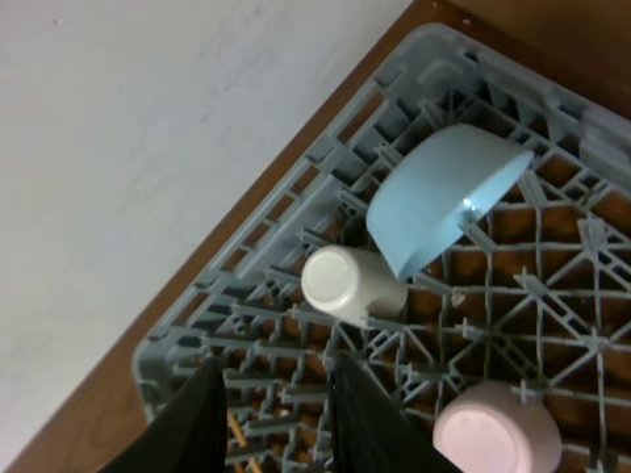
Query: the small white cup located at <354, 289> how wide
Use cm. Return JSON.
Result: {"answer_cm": 6.3}
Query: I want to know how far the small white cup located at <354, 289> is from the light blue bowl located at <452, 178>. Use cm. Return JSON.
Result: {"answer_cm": 12.8}
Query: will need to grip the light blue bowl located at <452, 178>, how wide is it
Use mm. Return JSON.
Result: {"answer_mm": 54}
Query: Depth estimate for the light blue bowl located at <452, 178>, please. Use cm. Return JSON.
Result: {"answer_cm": 25.4}
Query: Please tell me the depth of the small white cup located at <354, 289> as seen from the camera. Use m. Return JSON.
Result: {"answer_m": 0.346}
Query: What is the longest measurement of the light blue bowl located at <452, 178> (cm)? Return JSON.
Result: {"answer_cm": 10.2}
